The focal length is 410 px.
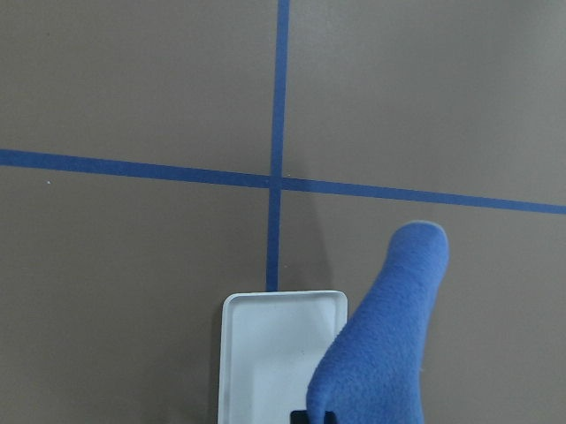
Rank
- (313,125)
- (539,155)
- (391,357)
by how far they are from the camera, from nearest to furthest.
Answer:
(391,357), (313,125), (539,155)

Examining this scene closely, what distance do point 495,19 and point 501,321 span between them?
314 mm

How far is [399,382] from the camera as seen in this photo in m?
0.198

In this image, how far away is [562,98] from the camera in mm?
470

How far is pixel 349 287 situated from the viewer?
34.6 cm

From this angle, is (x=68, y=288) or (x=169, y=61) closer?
(x=68, y=288)

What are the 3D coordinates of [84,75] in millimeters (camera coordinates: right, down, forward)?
(-128, -90, 265)

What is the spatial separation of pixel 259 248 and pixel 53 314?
0.143m

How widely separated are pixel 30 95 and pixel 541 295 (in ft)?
1.665

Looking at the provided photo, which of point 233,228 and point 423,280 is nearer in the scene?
point 423,280

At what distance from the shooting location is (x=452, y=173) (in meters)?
0.397

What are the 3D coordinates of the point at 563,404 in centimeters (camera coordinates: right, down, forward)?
(31.8, 21.5, 46.2)

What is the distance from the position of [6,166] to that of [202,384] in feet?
0.629

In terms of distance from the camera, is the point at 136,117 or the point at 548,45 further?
the point at 548,45

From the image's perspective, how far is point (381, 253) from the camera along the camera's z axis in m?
0.361

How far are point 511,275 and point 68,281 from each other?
0.412 metres

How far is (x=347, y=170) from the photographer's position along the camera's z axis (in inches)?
13.66

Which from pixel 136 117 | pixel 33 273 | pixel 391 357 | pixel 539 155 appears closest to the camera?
pixel 391 357

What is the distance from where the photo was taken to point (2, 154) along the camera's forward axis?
246 mm

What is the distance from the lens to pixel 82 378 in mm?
262

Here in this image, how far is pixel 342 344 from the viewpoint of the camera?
20.5cm

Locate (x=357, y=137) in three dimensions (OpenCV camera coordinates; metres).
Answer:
(0.064, -0.066, 0.352)

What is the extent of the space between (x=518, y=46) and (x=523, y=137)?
0.098m
